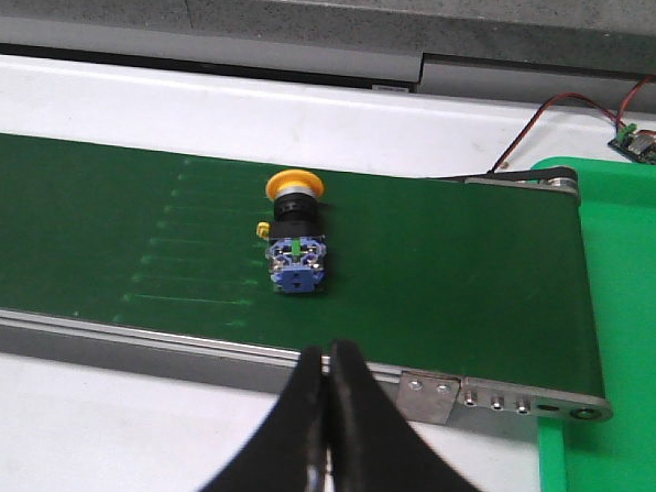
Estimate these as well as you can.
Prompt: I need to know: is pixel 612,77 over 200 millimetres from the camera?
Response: yep

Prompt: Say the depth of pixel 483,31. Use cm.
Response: 47.3 centimetres from the camera.

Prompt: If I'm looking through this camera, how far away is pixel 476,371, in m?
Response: 0.305 metres from the camera.

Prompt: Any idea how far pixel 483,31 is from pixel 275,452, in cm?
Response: 47.5 centimetres or so.

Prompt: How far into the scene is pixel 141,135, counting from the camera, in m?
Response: 0.522 metres, roughly.

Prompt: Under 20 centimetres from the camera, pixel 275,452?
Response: yep

